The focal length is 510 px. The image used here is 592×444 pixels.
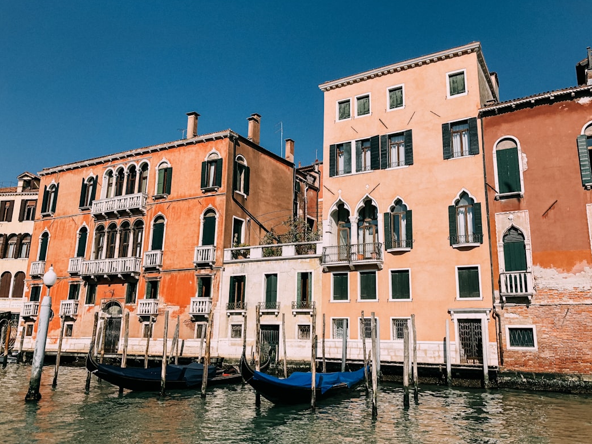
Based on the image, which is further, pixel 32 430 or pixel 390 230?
pixel 390 230

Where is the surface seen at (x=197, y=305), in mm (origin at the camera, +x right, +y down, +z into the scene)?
(-4170, 3530, 21688)

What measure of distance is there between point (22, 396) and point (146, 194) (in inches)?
469

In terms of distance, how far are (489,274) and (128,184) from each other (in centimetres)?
1772

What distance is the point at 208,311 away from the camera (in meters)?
21.5

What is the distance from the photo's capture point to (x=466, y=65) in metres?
18.9

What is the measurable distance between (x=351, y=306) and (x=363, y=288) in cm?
83

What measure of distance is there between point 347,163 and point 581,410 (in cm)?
1203

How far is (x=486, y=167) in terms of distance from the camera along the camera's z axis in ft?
58.6

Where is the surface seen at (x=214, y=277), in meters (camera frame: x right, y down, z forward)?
(-3.54, 2.39, 22.14)

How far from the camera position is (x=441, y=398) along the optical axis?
578 inches

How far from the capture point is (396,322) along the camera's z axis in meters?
18.6

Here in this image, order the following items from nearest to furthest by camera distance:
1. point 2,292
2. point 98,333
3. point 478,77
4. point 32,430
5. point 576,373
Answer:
point 32,430
point 576,373
point 478,77
point 98,333
point 2,292

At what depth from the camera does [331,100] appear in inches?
865

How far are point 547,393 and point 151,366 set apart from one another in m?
15.3

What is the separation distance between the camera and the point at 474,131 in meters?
18.3

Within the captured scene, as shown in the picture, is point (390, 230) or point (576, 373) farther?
point (390, 230)

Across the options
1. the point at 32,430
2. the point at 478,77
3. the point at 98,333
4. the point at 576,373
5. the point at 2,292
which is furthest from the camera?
the point at 2,292

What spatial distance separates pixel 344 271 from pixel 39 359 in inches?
433

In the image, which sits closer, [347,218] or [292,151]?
[347,218]

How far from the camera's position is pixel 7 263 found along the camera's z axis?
31.6m

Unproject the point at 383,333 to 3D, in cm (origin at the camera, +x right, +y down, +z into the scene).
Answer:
(319, 408, 1863)

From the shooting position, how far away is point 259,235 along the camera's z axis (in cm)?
2439
